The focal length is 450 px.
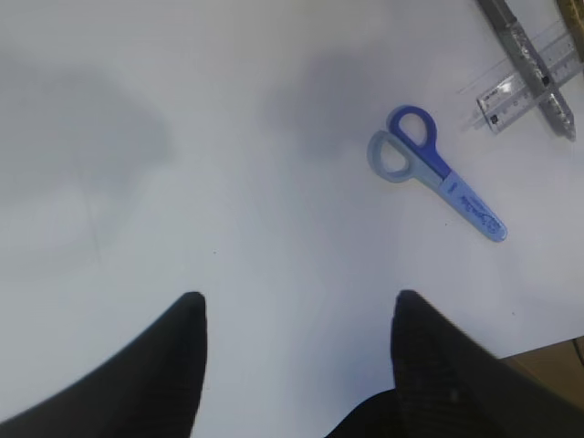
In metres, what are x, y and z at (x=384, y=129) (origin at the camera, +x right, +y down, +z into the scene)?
(0.060, -0.048, 0.290)

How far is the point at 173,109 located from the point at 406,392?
0.645 feet

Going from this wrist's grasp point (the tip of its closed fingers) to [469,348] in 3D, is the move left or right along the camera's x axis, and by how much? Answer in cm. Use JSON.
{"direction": "right", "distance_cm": 3.3}

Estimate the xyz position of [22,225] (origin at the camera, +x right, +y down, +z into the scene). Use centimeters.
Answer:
(-13.9, 1.1, 23.3)

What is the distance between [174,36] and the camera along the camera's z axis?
9.73 inches

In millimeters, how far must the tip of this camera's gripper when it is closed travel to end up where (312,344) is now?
179

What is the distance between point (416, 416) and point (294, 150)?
0.192 metres

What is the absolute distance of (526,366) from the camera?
13.63 inches

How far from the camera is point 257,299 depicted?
0.903 feet

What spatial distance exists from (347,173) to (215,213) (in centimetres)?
8.7

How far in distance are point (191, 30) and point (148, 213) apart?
0.104 metres

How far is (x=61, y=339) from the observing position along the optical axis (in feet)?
0.800

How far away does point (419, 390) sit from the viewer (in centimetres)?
9.9

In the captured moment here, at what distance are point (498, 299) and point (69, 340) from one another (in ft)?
0.934

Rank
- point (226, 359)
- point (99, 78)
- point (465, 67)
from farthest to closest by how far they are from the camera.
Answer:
point (465, 67) > point (226, 359) > point (99, 78)

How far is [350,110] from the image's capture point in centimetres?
28.2

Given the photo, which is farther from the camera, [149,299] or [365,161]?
[365,161]

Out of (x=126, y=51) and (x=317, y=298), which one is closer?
(x=126, y=51)

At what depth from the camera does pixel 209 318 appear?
10.53 inches

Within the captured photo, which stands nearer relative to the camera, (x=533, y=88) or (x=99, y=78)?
(x=99, y=78)

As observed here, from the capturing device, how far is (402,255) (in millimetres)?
304

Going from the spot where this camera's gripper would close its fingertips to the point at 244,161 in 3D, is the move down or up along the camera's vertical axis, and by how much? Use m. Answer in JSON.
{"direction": "up", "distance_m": 0.057}

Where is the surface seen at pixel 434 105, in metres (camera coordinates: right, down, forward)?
(0.095, -0.066, 0.300)

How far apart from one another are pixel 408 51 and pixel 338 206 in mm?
109

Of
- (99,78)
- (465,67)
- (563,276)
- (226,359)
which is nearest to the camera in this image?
(99,78)

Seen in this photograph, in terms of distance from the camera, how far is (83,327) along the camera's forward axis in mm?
247

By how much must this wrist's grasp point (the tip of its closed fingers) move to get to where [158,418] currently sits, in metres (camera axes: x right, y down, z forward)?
(-0.027, 0.007, -0.038)
